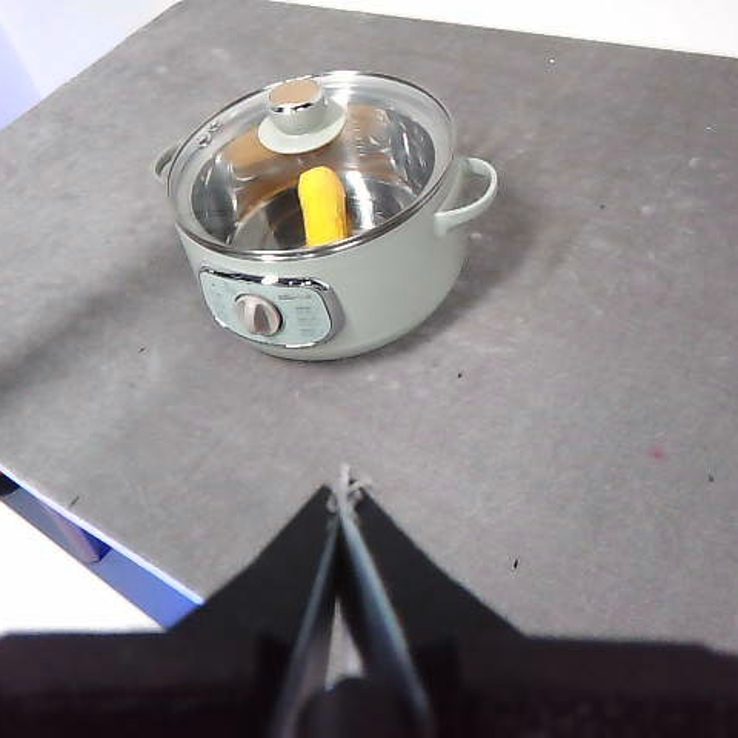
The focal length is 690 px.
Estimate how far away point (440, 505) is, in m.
0.499
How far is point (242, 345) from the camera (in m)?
0.631
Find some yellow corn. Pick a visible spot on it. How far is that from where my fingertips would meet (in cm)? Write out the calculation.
Where the fingertips would meet: at (353, 533), depth ~ 12.3 cm
Yellow corn: at (323, 203), depth ~ 59.8 cm
Forward = object depth - fingertip depth = 59.8 - 12.3 = 47.5 cm
Right of the fingertips ~ -2.2 cm
Down from the fingertips ~ -17.1 cm
Total distance = sqrt(forward**2 + right**2 + down**2) = sqrt(47.5**2 + (-2.2)**2 + (-17.1)**2) = 50.5 cm
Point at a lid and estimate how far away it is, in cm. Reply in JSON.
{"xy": [352, 148], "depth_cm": 61.9}
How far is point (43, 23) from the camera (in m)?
1.402
